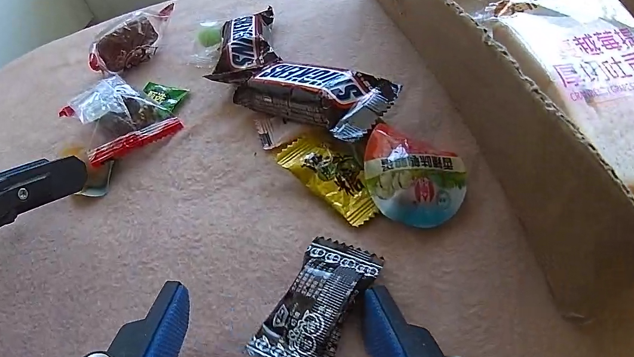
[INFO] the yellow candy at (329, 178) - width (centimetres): 2.3
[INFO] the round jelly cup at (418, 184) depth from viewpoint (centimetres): 12.5
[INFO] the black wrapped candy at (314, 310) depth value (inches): 4.4
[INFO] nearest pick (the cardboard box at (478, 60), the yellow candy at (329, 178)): cardboard box
